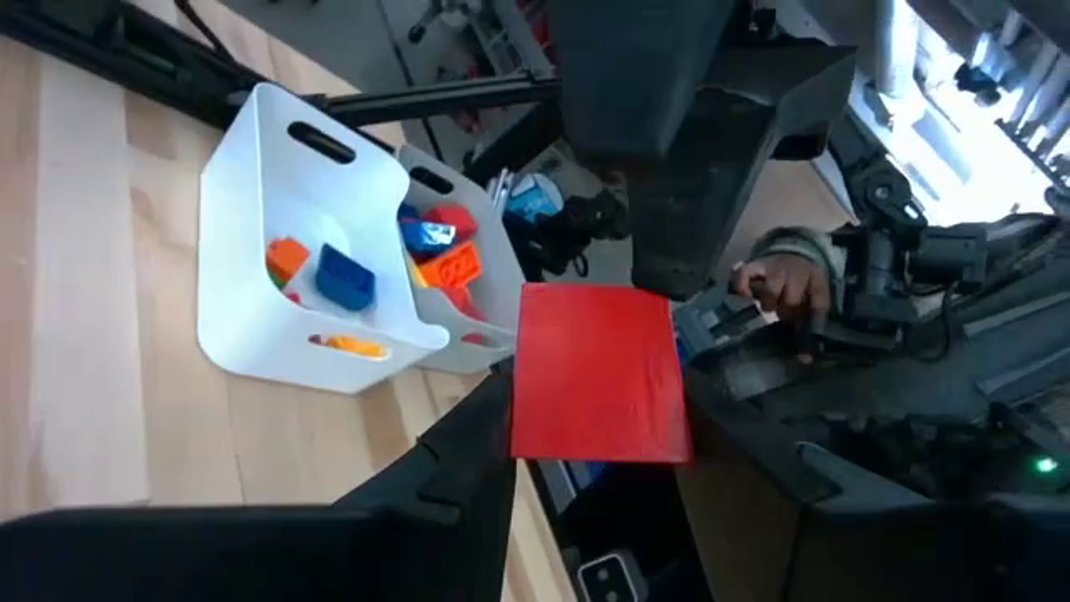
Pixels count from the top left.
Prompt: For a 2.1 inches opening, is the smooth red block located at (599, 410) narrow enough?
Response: yes

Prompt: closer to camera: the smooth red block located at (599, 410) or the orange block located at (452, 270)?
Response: the smooth red block

